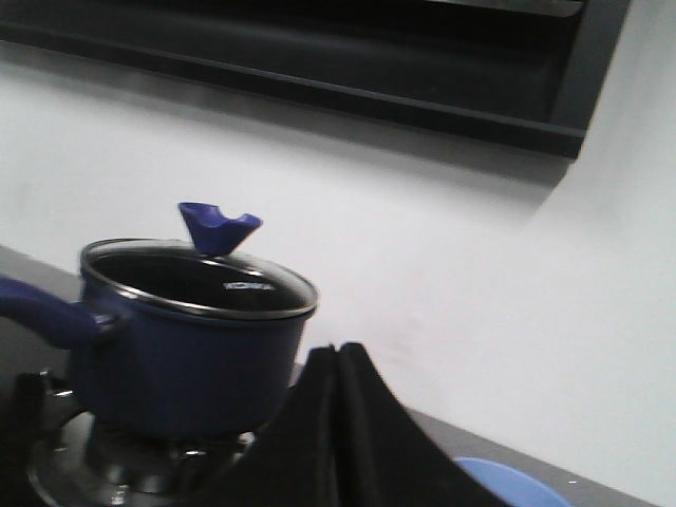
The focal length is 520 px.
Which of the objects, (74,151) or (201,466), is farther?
(74,151)

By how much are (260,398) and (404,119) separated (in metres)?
0.311

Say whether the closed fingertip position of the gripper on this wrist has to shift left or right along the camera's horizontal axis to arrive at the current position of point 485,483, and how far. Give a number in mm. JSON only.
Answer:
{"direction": "right", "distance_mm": 84}

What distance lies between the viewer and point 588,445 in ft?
1.785

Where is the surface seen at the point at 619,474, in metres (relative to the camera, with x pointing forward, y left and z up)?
(0.537, -0.292, -0.239)

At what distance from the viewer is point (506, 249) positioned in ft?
1.824

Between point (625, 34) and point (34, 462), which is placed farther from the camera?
point (625, 34)

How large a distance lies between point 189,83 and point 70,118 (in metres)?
0.207

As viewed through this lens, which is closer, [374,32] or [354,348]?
[354,348]

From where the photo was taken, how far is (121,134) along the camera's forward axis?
724 mm

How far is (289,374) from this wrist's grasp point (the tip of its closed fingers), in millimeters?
281

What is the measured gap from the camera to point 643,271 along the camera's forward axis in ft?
1.689

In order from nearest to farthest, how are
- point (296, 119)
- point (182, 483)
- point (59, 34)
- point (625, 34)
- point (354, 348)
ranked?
point (354, 348) < point (182, 483) < point (625, 34) < point (296, 119) < point (59, 34)

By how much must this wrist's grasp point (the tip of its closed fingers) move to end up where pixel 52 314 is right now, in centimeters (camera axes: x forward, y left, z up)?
(16.5, 15.4, -0.7)

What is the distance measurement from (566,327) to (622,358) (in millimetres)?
59

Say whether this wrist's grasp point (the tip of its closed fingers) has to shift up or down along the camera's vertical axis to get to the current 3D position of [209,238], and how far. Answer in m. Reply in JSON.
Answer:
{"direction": "up", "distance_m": 0.034}

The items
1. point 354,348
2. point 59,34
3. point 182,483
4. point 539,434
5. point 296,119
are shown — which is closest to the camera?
point 354,348

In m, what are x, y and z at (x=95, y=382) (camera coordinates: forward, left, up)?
(0.339, 0.154, -0.091)

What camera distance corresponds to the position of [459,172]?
1.860 feet

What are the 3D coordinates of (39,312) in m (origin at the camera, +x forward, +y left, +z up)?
(0.273, 0.154, -0.037)

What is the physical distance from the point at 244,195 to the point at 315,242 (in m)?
0.113

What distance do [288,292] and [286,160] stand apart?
0.292 m

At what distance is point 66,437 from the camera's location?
15.51 inches

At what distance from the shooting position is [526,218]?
0.546 meters

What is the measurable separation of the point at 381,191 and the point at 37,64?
0.555 m

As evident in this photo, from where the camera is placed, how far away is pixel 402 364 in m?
0.604

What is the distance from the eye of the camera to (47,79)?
30.06 inches
